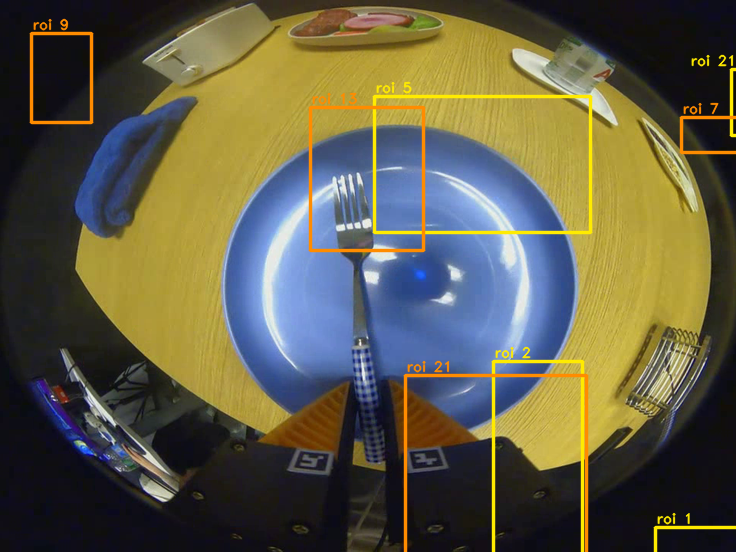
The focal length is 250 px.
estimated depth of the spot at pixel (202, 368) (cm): 16.6
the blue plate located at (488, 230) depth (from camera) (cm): 12.5
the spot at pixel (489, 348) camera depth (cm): 12.3
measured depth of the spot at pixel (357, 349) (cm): 12.7
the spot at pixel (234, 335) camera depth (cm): 12.9
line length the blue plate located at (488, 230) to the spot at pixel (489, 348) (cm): 7.5
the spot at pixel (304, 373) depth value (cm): 14.1
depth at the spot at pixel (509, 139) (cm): 12.8
